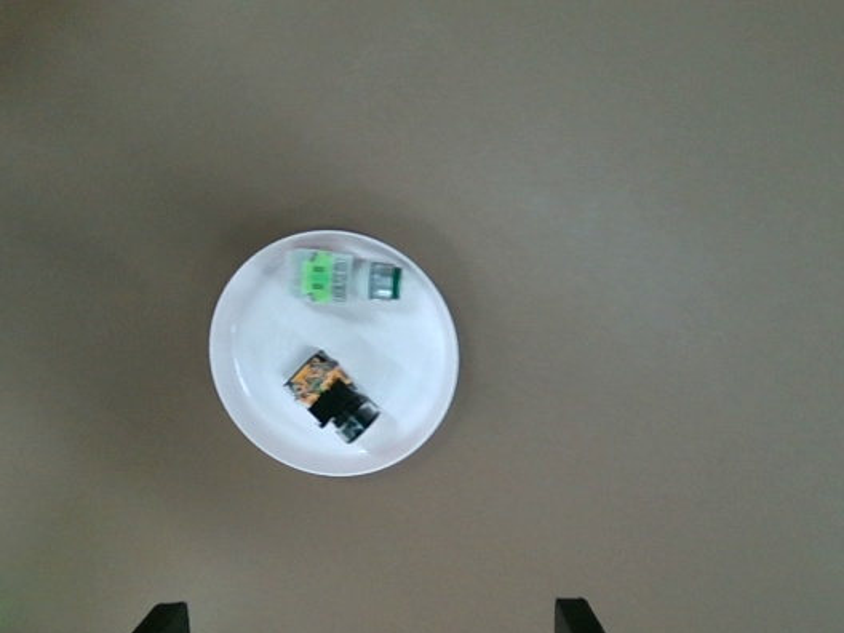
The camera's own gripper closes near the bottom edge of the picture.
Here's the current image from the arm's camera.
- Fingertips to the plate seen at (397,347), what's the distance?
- Close to 30.9 cm.
